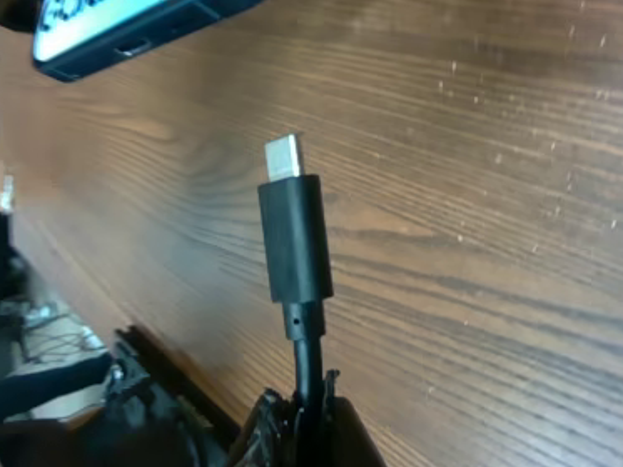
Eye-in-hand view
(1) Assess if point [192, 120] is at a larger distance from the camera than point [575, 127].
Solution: yes
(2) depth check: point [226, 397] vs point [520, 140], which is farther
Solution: point [226, 397]
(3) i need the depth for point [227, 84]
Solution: 37.8 centimeters
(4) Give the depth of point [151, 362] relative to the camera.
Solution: 48.7 centimeters
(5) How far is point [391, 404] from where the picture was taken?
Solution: 30.5 centimeters
